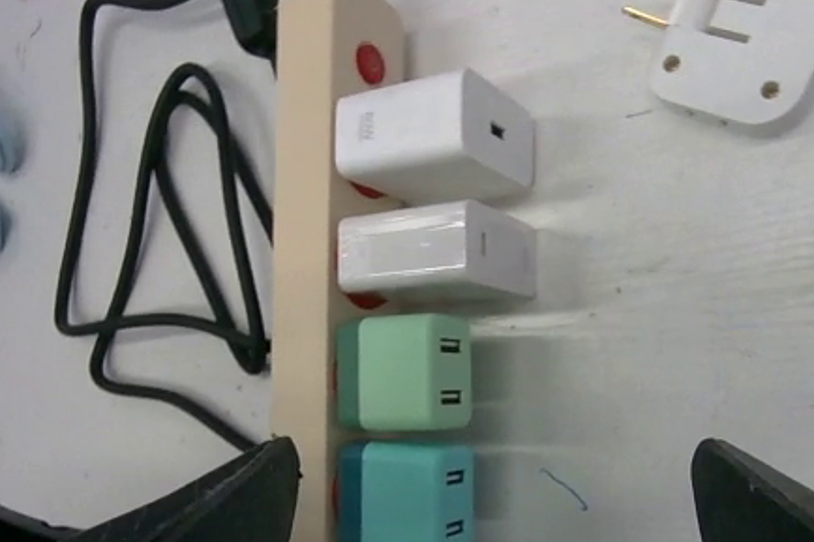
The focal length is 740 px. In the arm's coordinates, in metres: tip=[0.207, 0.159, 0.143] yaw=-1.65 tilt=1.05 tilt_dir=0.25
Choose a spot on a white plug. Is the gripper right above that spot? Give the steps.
White plug: at (430, 139)
Where the gripper would land: (679, 449)
Offset right in the picture ~ -0.064 m
Offset up in the picture ~ 0.104 m
Picture right, in the arm's axes = (cos(yaw), sin(yaw)) = (cos(-1.65), sin(-1.65)) = (-0.079, -0.997)
Picture up, in the arm's axes = (-sin(yaw), cos(yaw)) = (0.997, -0.079)
Move = offset right * picture right + offset up * picture up = -0.064 * (-0.079, -0.997) + 0.104 * (0.997, -0.079) = (0.109, 0.056) m
Target = tip + move = (0.207, 0.159) + (0.109, 0.056) = (0.316, 0.215) m
Length of the move = sqrt(0.109**2 + 0.056**2) = 0.123 m
Lined up (within 0.02 m)? 0.123 >= 0.02, so no
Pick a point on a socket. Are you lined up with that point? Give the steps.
Socket: at (338, 30)
Where the gripper would land: (679, 449)
Offset right in the picture ~ -0.106 m
Offset up in the picture ~ 0.155 m
Picture right, in the arm's axes = (cos(yaw), sin(yaw)) = (cos(-1.65), sin(-1.65)) = (-0.079, -0.997)
Picture up, in the arm's axes = (-sin(yaw), cos(yaw)) = (0.997, -0.079)
Move = offset right * picture right + offset up * picture up = -0.106 * (-0.079, -0.997) + 0.155 * (0.997, -0.079) = (0.163, 0.093) m
Target = tip + move = (0.207, 0.159) + (0.163, 0.093) = (0.370, 0.252) m
Length of the move = sqrt(0.163**2 + 0.093**2) = 0.188 m
Lined up (within 0.02 m)? 0.188 >= 0.02, so no
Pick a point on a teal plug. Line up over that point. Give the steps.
Teal plug: at (404, 492)
Where the gripper would land: (679, 449)
Offset right in the picture ~ -0.080 m
Offset up in the picture ~ -0.014 m
Picture right, in the arm's axes = (cos(yaw), sin(yaw)) = (cos(-1.65), sin(-1.65)) = (-0.079, -0.997)
Picture up, in the arm's axes = (-sin(yaw), cos(yaw)) = (0.997, -0.079)
Move = offset right * picture right + offset up * picture up = -0.080 * (-0.079, -0.997) + (-0.014) * (0.997, -0.079) = (-0.008, 0.081) m
Target = tip + move = (0.207, 0.159) + (-0.008, 0.081) = (0.199, 0.240) m
Length of the move = sqrt((-0.008)**2 + 0.081**2) = 0.081 m
Lined up before the move (within 0.02 m)? 0.081 >= 0.02, so no
